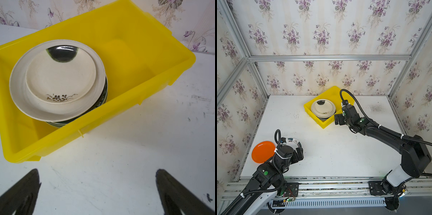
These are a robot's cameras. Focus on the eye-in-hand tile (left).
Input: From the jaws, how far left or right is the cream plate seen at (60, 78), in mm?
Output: To be in line with the cream plate seen at (60, 78), the fingertips should slide 80 mm left.
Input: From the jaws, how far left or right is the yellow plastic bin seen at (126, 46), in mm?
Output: To be in line with the yellow plastic bin seen at (126, 46), the fingertips should slide 99 mm right.
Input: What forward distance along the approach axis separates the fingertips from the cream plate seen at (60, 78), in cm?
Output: Along where the gripper points, the separation between its tips and the cream plate seen at (60, 78) is 21.2 cm.
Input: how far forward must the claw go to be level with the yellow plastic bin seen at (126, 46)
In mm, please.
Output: In the gripper's forward direction, the gap from the tips to the yellow plastic bin seen at (126, 46) measures 351 mm.
